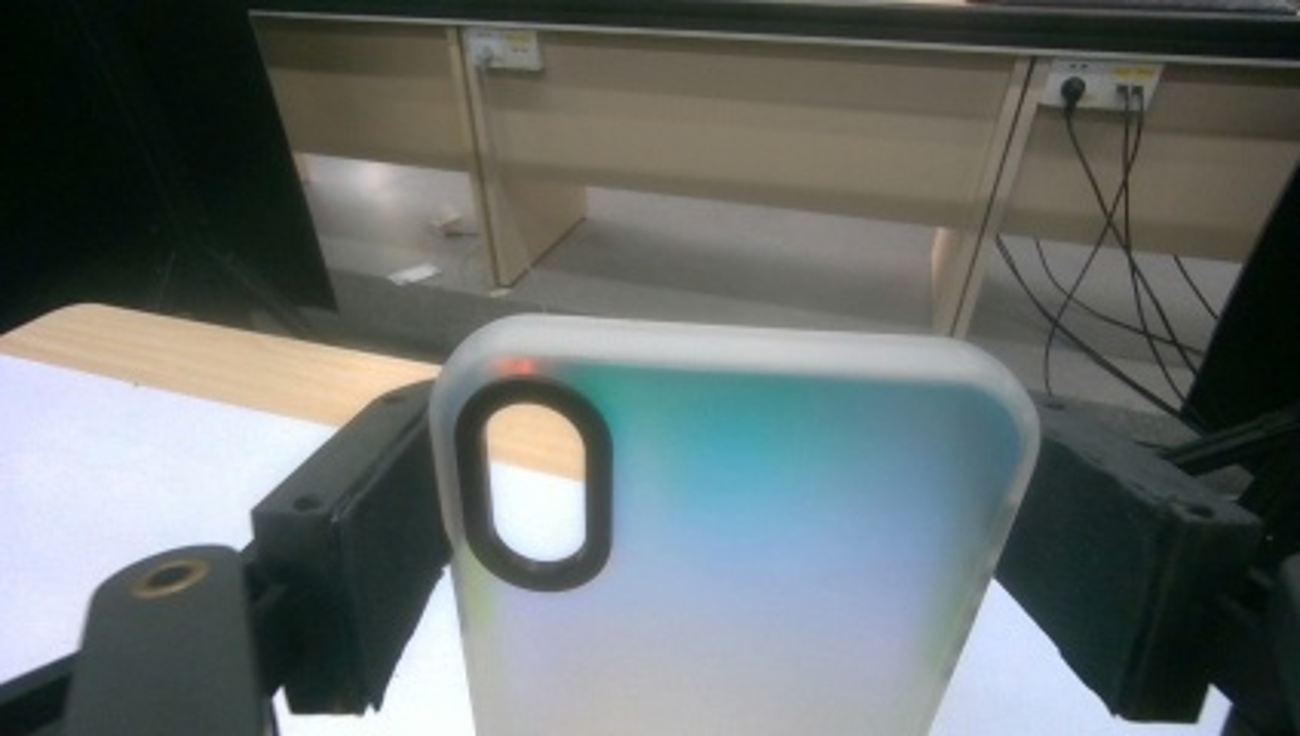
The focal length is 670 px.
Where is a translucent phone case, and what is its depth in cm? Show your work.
Position in the image: (810, 458)
Edge pixels: (449, 525), (1010, 525)
Span in the image = 1010 - 449 = 561 px
Real span ≈ 6.8 cm
Distance from the camera = focal length × real span / span in the image = 670 × 6.8 / 561 = 8.1 cm
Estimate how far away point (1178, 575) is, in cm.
6.8
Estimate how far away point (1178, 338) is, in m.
1.677
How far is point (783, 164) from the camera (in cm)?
151.9
